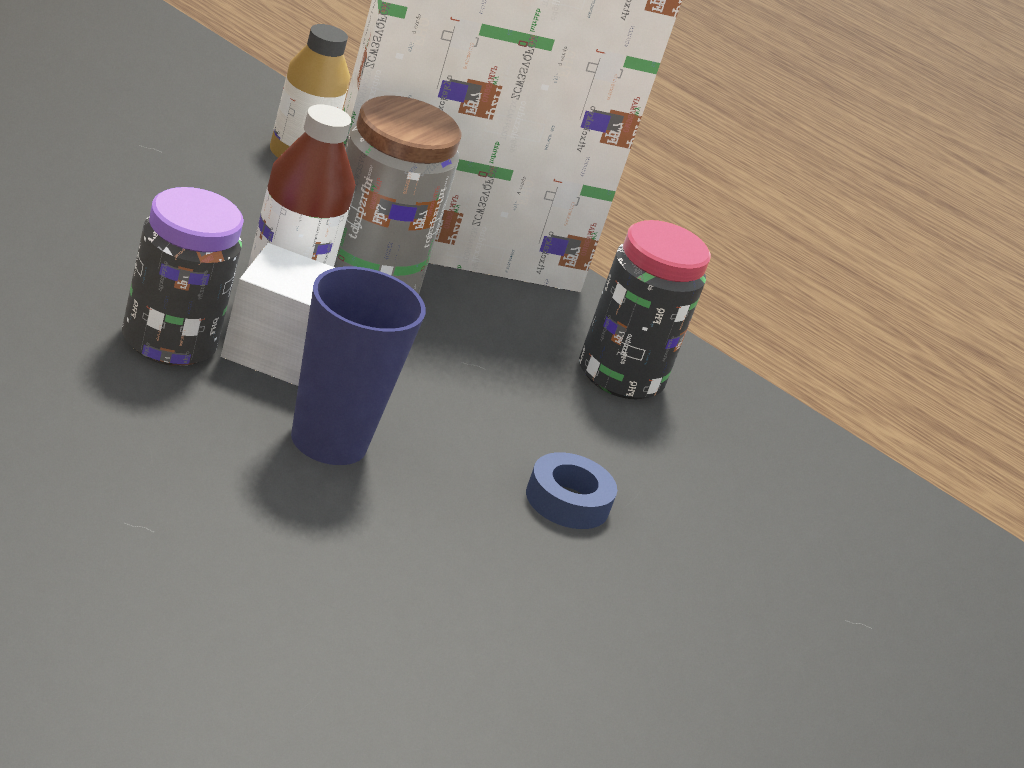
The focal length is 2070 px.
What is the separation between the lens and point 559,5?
4.857 feet

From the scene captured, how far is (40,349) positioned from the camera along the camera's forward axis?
4.459ft

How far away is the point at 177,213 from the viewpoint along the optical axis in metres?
1.339

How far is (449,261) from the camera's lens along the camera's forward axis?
1593 millimetres

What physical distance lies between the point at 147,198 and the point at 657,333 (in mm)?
401

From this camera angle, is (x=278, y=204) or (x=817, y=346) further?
(x=817, y=346)

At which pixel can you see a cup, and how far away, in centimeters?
[351, 360], 128.9 centimeters

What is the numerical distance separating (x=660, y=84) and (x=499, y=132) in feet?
8.473

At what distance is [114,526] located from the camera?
4.042 ft

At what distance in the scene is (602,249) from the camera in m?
3.434

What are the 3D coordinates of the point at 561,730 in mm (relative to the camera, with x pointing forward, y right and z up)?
(1192, 29, -200)

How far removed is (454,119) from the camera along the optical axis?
152.4 centimetres

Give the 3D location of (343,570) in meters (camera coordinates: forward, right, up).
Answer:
(1.257, -0.102, -0.113)

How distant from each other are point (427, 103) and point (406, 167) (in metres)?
0.073

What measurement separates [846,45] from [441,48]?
10.414 ft

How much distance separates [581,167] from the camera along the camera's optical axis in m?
1.557

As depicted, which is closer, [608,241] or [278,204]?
[278,204]

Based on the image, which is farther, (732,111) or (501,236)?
(732,111)
